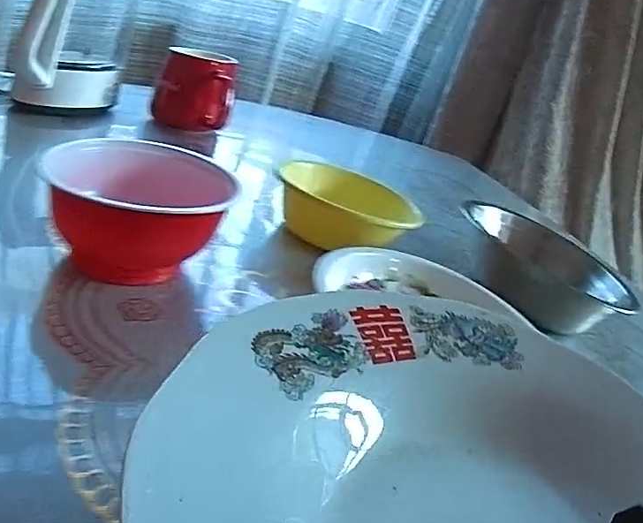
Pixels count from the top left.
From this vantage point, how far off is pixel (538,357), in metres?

That's 0.187 metres.

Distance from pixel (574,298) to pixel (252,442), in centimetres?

That's roughly 34.3 centimetres.

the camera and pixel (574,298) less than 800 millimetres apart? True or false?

True.

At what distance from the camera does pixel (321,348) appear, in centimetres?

Looks like 15.0 centimetres.

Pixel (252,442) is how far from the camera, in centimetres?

About 11.8 centimetres from the camera.

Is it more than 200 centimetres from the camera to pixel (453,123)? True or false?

False.

